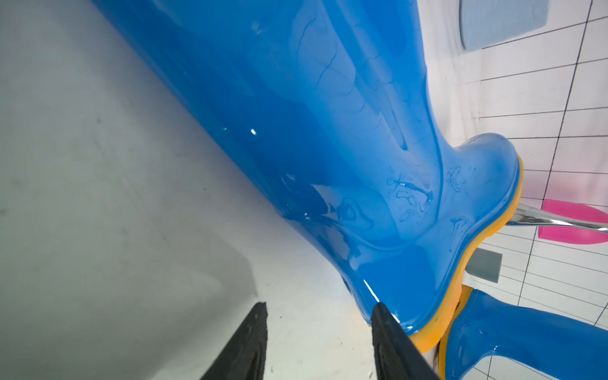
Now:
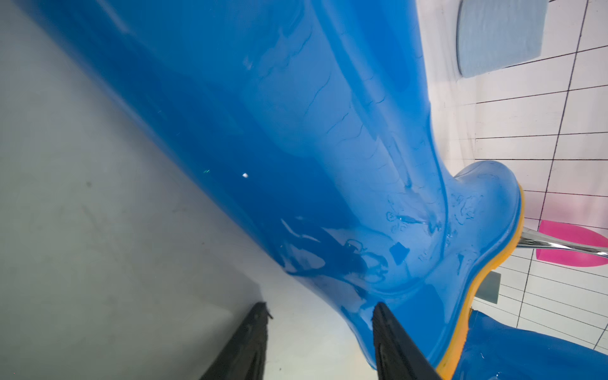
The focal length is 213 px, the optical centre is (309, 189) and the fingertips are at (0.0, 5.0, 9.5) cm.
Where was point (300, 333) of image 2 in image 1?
[299, 286]
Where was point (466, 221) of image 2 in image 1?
[462, 188]
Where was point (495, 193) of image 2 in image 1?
[493, 164]
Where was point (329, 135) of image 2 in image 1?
[326, 92]
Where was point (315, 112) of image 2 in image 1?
[312, 70]
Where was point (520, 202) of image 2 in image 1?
[518, 173]
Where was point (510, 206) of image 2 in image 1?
[508, 176]
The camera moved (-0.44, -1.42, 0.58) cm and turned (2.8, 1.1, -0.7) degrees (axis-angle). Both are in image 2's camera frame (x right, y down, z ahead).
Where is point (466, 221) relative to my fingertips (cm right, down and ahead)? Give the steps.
In image 1: (462, 188)
Lens distortion: small, but non-square pixels can throw off triangulation
Depth ≈ 17.8 cm
Right of the camera ≈ 13.2 cm
Down from the camera ≈ 2.5 cm
Offset = (right, down, depth) − fingertips = (13.2, 2.5, 17.8) − (0.0, 5.0, 9.5) = (13.2, -2.5, 8.3) cm
Between the fingers? no
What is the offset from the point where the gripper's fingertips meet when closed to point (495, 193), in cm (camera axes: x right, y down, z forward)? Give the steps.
In image 1: (493, 164)
Lens distortion: small, but non-square pixels can throw off triangulation
Depth ≈ 20.3 cm
Right of the camera = (x − centre x) × depth / focal length = (495 − 309) × 20.3 / 213 = 17.7 cm
Down from the camera = (y − centre y) × depth / focal length = (193 − 189) × 20.3 / 213 = 0.4 cm
Offset = (right, down, depth) − fingertips = (17.7, 0.4, 20.3) − (0.0, 5.0, 9.5) = (17.7, -4.6, 10.8) cm
Between the fingers? no
